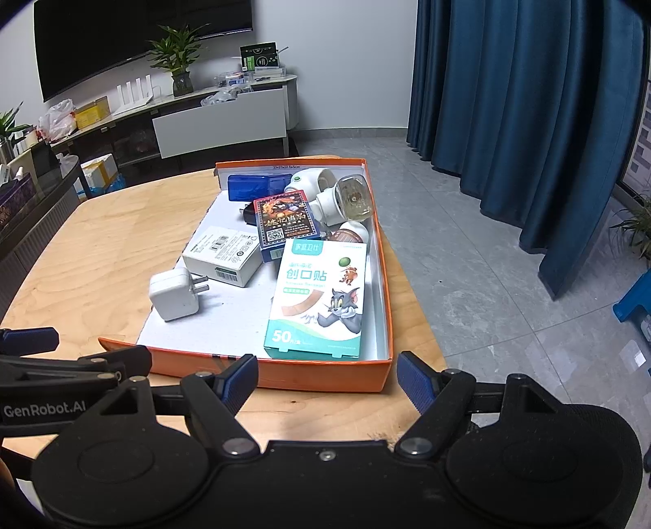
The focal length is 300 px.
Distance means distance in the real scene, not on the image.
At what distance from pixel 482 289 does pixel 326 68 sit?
4.744 ft

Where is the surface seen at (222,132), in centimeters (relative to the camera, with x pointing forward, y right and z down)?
(117.6, -46.8, -68.9)

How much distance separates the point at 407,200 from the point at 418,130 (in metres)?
0.642

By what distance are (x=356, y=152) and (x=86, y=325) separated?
1584mm

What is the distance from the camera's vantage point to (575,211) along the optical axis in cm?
65.1

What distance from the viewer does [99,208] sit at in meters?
0.464

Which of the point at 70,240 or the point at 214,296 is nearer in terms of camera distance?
the point at 214,296

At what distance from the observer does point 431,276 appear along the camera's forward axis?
886mm

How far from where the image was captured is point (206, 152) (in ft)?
5.295

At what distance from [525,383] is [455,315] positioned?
0.763 meters

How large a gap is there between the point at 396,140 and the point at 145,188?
1.621 m

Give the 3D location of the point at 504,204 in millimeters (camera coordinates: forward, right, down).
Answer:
(1055, 717, -336)

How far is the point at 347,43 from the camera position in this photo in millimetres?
1288

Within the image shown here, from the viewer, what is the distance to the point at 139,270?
1.156 feet

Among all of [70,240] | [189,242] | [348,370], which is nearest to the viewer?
[348,370]

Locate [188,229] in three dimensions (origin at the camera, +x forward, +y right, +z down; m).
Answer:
(0.387, -0.193, -0.080)

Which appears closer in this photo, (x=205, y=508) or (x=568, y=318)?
(x=205, y=508)

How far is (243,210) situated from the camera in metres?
0.365

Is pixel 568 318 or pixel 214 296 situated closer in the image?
pixel 214 296

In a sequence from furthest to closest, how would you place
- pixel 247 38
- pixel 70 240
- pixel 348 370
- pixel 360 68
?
pixel 360 68, pixel 247 38, pixel 70 240, pixel 348 370

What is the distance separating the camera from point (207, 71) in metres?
1.295

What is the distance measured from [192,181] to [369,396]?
475 millimetres

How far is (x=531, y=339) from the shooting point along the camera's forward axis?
0.708 m
